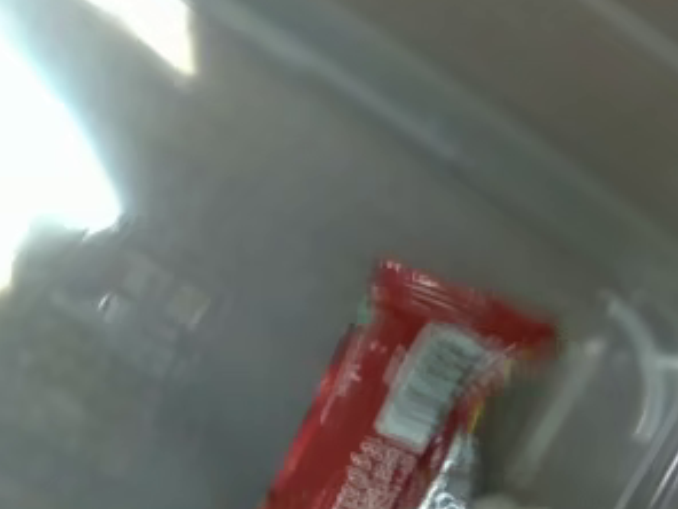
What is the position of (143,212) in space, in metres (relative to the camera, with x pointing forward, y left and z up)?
(0.193, 0.052, 0.011)

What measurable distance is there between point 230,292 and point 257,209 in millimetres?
23

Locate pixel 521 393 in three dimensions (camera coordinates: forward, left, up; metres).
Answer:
(0.205, -0.049, -0.038)

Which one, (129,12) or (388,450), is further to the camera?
(129,12)

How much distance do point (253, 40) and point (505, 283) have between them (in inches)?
3.71

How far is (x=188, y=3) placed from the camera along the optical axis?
0.198m

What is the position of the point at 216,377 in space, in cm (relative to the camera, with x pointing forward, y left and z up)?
(19.3, 3.3, -3.2)

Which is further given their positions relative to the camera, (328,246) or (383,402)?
(328,246)

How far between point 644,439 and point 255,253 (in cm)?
11.9

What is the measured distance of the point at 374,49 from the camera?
201 millimetres

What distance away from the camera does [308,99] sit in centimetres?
20.1

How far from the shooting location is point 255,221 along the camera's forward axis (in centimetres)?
19.8

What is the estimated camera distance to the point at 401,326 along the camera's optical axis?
188 mm

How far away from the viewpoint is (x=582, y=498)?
205 millimetres

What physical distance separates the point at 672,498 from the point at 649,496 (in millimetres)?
11

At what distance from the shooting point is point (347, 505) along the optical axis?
0.564ft

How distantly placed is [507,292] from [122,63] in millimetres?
120

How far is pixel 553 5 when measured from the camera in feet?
0.713

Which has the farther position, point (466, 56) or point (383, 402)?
point (466, 56)

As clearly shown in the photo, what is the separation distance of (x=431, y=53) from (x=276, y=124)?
46mm

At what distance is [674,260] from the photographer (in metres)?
0.210
